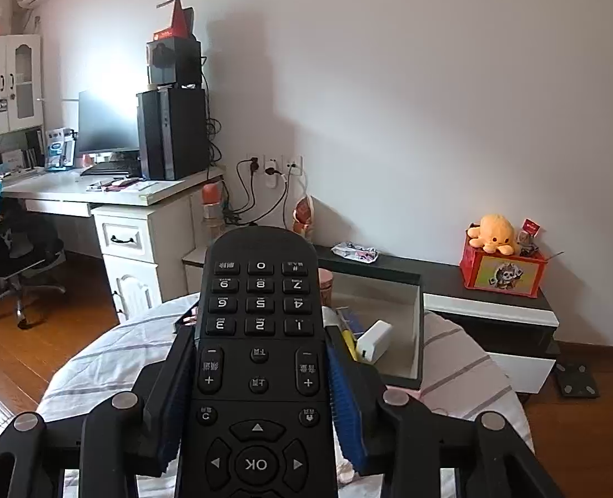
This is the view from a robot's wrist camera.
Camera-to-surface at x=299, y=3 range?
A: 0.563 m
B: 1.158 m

B

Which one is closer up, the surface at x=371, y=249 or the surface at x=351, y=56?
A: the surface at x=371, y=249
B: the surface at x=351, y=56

B

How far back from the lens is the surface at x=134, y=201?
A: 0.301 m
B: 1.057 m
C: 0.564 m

B

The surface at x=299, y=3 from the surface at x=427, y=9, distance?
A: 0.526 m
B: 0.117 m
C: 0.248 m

A

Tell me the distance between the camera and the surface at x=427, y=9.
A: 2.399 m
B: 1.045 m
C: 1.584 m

B

